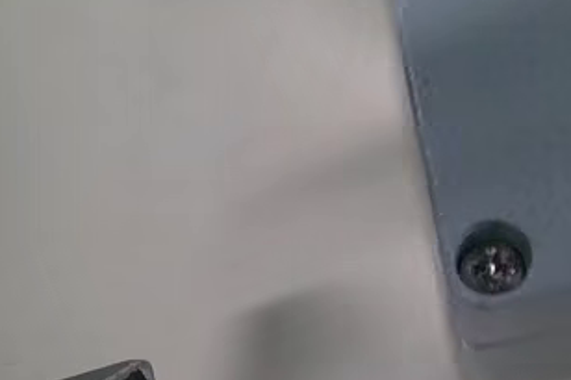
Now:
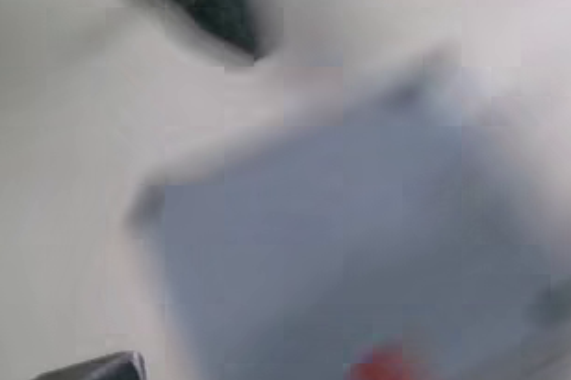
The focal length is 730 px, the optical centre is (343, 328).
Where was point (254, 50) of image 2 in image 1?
out of view
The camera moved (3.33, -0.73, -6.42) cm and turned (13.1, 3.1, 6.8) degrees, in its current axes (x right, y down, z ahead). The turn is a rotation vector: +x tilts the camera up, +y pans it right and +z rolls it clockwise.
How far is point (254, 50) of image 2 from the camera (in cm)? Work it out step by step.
Match in image 1: out of view, so can't triangulate
Depth ≈ 18.0 cm
